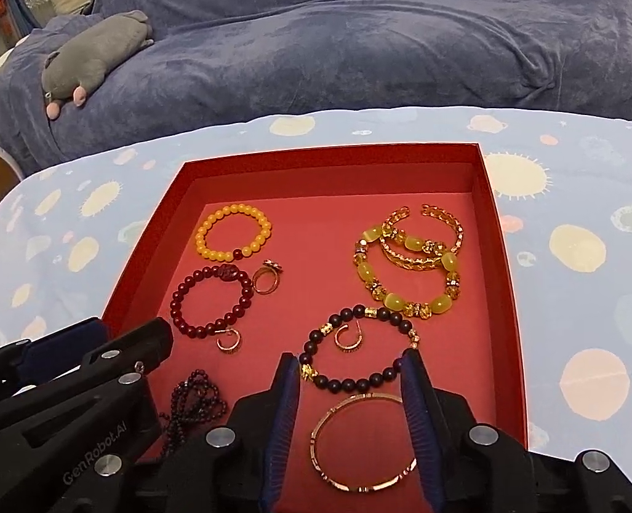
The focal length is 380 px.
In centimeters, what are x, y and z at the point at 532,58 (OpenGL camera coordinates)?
(44.7, 43.1, -63.6)

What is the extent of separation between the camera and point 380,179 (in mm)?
291

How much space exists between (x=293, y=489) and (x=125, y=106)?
3.233ft

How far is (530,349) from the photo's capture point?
195 millimetres

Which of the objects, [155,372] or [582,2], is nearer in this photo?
[155,372]

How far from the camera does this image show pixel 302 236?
0.953ft

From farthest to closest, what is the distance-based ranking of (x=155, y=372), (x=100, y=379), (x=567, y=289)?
(x=155, y=372) → (x=567, y=289) → (x=100, y=379)

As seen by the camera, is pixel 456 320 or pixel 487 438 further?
pixel 456 320

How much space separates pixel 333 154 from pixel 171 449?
0.231m

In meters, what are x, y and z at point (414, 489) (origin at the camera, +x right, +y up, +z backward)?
(0.048, -0.117, -0.161)

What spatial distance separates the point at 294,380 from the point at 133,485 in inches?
2.26

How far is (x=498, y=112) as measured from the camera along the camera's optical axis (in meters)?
0.360

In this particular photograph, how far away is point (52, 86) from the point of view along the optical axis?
87.0 cm

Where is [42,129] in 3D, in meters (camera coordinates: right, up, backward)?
(-0.860, 0.399, -0.915)

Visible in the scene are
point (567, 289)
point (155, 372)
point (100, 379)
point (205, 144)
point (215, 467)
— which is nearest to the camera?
point (215, 467)

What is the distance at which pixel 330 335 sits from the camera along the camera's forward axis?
232mm

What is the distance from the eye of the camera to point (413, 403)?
9.8 centimetres

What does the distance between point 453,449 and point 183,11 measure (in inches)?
58.66

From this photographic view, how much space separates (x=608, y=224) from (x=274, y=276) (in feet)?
0.871

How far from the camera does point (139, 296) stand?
9.94 inches

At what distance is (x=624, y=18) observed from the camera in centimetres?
58.8

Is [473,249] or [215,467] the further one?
[473,249]
